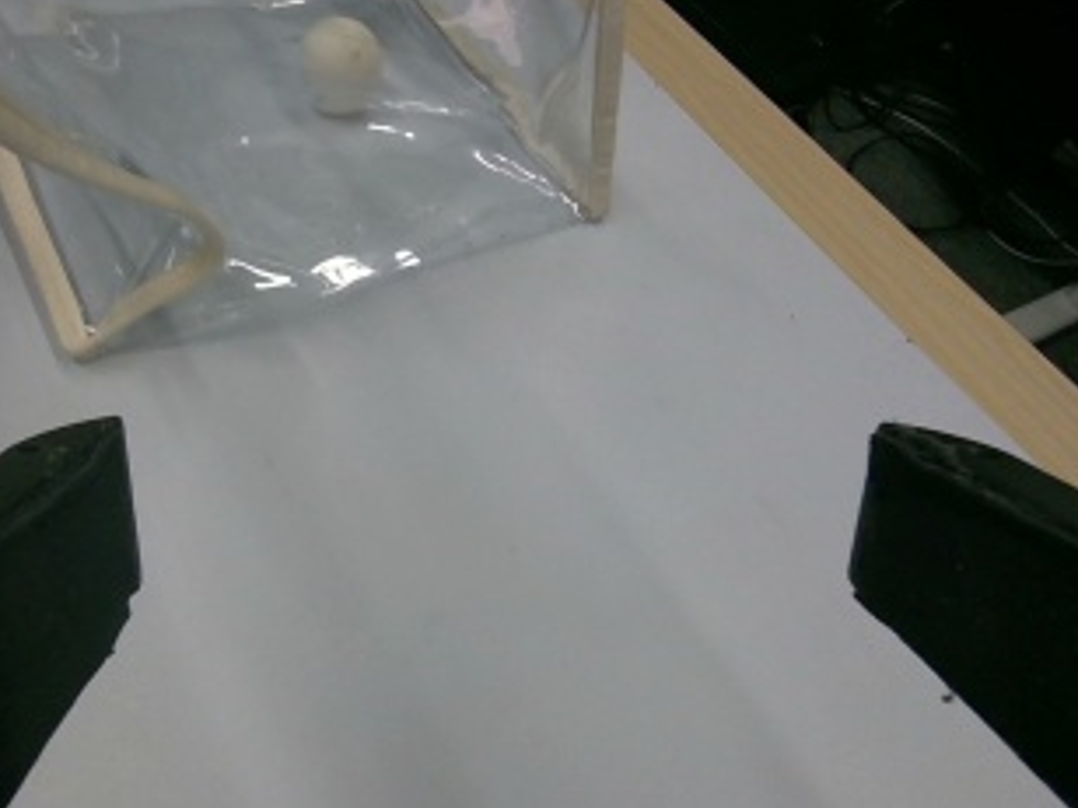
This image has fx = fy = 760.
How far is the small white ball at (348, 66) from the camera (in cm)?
39.6
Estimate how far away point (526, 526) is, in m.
0.273
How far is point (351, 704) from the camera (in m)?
0.231
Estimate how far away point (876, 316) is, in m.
0.364
